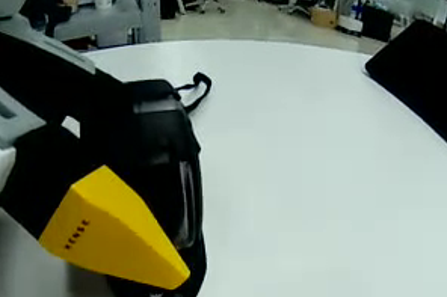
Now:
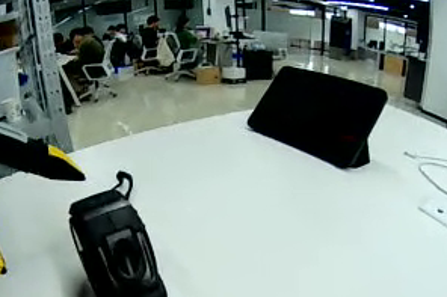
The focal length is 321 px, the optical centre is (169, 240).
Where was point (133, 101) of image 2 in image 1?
[241, 22]
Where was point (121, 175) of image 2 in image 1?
[199, 77]
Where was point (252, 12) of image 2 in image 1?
out of view
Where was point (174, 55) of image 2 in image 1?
out of view
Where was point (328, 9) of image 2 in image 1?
out of view
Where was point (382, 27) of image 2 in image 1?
out of view
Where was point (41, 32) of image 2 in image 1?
out of view
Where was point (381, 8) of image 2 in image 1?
out of view
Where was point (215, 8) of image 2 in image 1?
out of view
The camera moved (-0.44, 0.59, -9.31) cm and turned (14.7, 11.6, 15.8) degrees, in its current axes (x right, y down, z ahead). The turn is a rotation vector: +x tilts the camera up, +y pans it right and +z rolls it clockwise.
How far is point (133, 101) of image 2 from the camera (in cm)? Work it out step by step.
Match in image 1: (241, 22)
Lens distortion: too large to triangulate
Depth ≈ 382.7 cm
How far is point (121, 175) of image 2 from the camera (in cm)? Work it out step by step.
Match in image 1: (199, 77)
Lens distortion: too large to triangulate
Depth ≈ 42.8 cm
